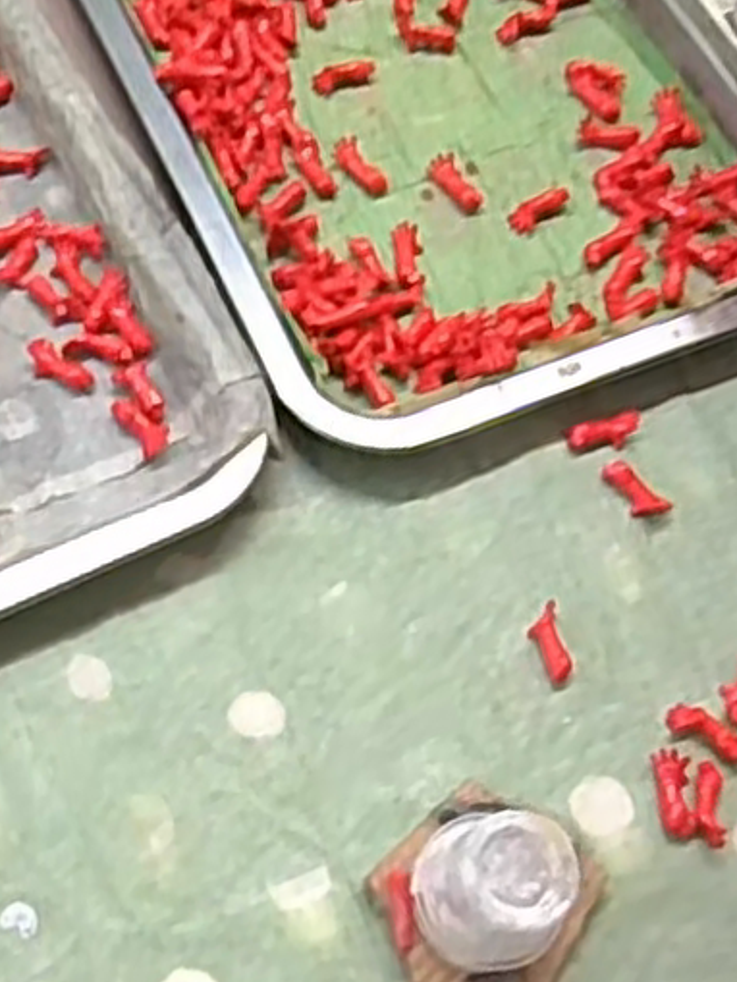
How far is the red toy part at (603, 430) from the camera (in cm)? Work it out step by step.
Endpoints: (566, 443), (640, 425)
True span ≈ 2.4 cm
Apparent span = sqrt((640 - 566)^2 + (443 - 425)^2) = 76 px
Focal length ≈ 1240 px
Distance from the camera = focal length * true span / apparent span = 1240 * 2.4 / 76 = 39.2 cm
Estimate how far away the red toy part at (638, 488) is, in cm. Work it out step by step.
Endpoints: (604, 465), (661, 517)
True span ≈ 2.4 cm
Apparent span = sqrt((661 - 604)^2 + (517 - 465)^2) = 77 px
Distance from the camera = focal length * true span / apparent span = 1240 * 2.4 / 77 = 38.6 cm
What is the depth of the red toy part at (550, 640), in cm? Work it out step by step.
Endpoints: (539, 613), (564, 688)
True span ≈ 2.3 cm
Apparent span = sqrt((564 - 539)^2 + (688 - 613)^2) = 79 px
Distance from the camera = focal length * true span / apparent span = 1240 * 2.3 / 79 = 36.1 cm
